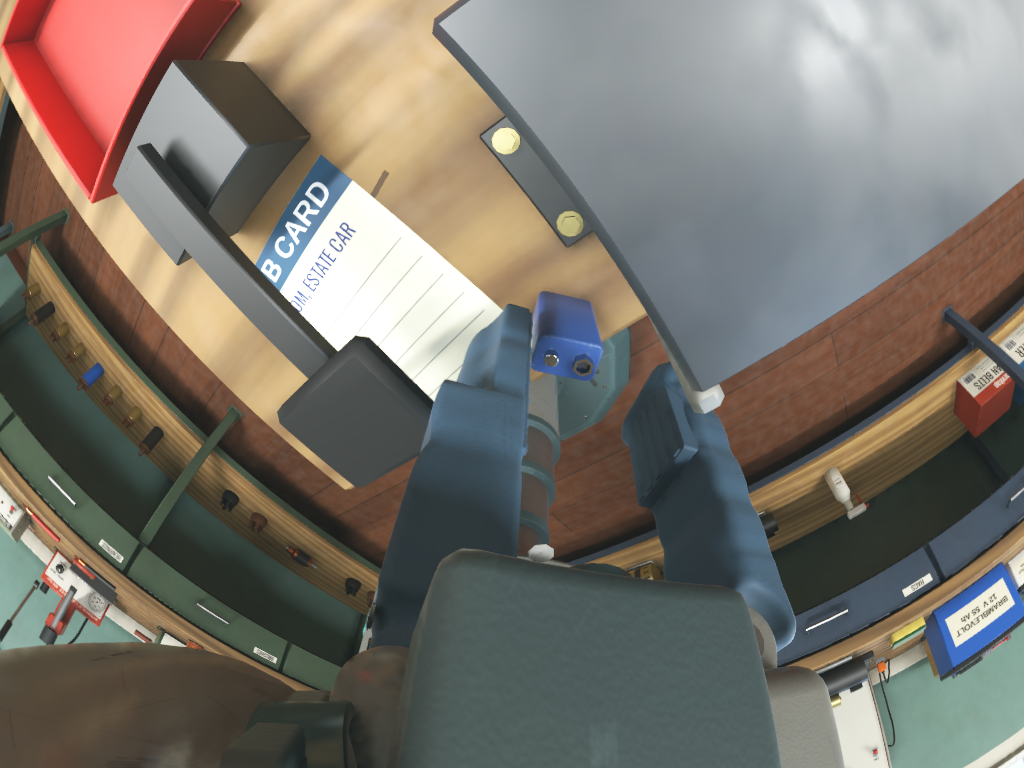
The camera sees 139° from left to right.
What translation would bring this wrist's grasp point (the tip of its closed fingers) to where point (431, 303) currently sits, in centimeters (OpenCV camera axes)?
(-4.3, -2.7, 5.1)

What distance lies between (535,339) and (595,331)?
0.083 feet

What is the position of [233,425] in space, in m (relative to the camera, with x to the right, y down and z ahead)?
(-1.117, 0.167, 1.428)

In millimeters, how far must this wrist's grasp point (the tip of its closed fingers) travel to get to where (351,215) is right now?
106

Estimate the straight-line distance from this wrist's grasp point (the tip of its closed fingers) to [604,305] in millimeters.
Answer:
67

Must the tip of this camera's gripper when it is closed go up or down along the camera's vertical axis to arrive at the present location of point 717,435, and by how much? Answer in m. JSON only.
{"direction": "down", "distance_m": 0.028}

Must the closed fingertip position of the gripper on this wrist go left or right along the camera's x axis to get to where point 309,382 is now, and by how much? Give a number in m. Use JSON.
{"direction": "left", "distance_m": 0.077}

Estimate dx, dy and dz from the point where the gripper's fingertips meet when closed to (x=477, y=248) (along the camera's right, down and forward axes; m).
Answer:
(-0.019, -0.049, 0.034)

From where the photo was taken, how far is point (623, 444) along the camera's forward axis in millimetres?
1339

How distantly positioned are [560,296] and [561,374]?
0.145ft

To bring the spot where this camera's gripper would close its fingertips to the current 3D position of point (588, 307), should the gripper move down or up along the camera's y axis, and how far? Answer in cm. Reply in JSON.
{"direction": "up", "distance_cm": 2.3}

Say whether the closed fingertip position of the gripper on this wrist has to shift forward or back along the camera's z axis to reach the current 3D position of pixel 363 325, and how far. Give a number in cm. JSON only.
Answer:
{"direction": "forward", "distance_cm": 6.0}

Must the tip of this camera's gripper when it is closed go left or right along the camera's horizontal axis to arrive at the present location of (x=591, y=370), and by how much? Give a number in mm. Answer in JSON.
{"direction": "right", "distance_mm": 28}

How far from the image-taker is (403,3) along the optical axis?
0.120m

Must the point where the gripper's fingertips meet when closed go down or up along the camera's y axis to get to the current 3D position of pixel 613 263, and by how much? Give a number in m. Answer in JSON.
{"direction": "up", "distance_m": 0.043}

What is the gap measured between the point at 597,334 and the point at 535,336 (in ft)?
0.083

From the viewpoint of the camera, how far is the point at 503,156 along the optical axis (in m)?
0.156

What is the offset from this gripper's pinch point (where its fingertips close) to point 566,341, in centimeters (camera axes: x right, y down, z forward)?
(1.8, -0.4, 0.9)

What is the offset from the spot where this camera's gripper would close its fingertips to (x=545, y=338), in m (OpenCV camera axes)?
(0.010, -0.005, 0.009)

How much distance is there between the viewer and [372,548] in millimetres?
1824
